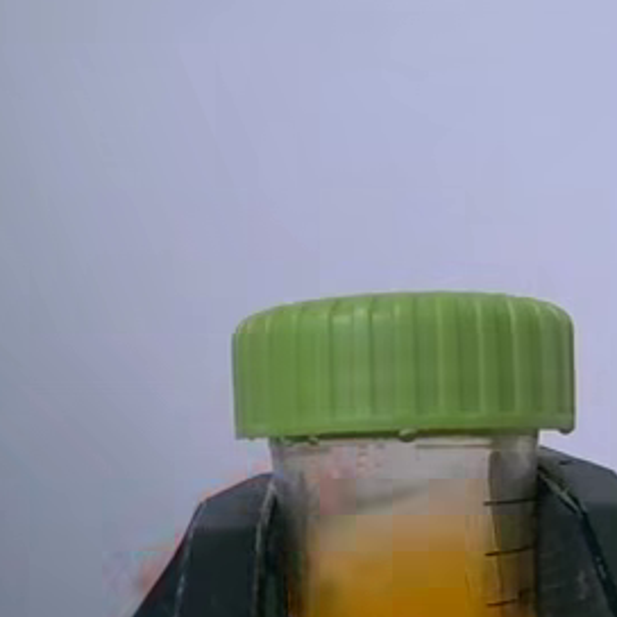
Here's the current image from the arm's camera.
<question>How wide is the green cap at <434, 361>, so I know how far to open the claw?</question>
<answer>1.2cm.</answer>
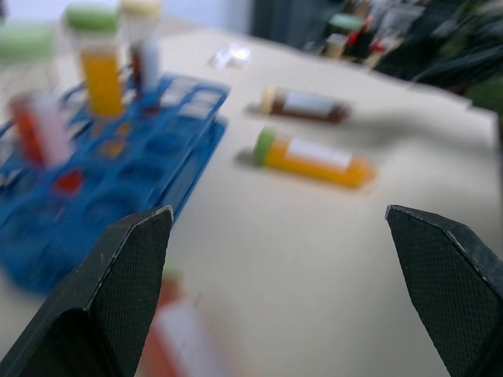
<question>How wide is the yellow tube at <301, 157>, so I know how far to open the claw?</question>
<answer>2.9cm.</answer>
